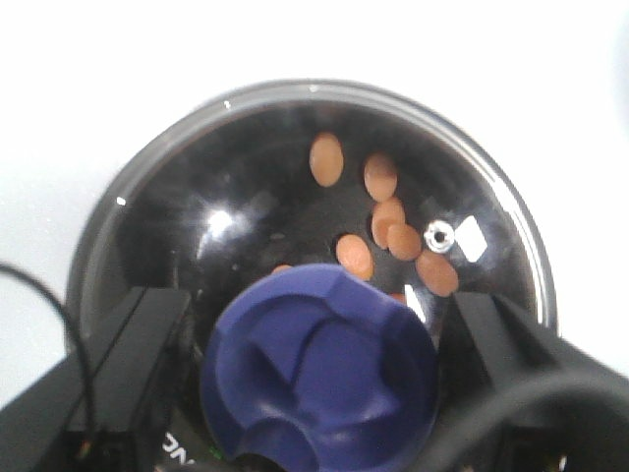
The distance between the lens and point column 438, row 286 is 23.6 centimetres.
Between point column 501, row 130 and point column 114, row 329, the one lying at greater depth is point column 501, row 130.
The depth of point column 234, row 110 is 20.8 centimetres.
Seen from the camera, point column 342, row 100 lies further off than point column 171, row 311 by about 12.1 centimetres.
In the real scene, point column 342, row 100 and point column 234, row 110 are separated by 5.0 centimetres, point to point.
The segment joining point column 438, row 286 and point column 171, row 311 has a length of 16.2 centimetres.
